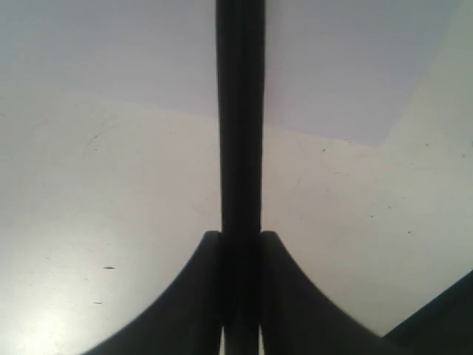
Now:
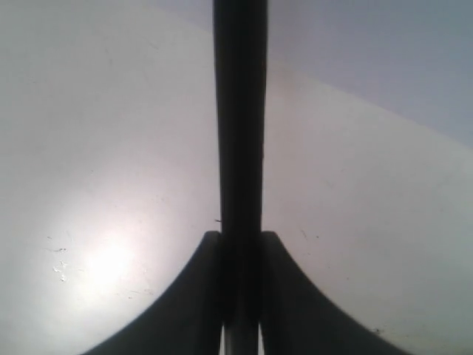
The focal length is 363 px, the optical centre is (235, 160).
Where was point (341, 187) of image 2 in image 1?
[208, 215]
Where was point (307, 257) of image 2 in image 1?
hidden
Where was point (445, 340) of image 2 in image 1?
hidden
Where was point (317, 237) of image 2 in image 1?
hidden
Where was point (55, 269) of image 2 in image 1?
out of view
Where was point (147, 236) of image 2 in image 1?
[40, 300]
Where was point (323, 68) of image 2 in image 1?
[157, 117]
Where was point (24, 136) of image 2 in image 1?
out of view
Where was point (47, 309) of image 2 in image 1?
out of view
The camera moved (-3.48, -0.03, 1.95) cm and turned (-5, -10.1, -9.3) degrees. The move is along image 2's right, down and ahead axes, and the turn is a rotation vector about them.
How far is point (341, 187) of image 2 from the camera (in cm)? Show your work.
In image 1: (208, 215)
Lens distortion: small
Without the rotation = (208, 215) rotated by (5, 10.1, 9.3) degrees = (266, 183)
Shift in x = 266 - 341 = -75 px
Pixels from centre = 266 - 235 = 31 px
Depth = (focal length * move right - pixels from centre * move ahead) / shift = (363 * (-3.48) - 31 * 1.95) / (-75) = (-1263.24 - 60.45) / (-75) = -1323.69 / (-75) = 17.6 cm
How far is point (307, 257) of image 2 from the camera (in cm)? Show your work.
In image 1: hidden, so can't triangulate
Depth: about 22.4 cm
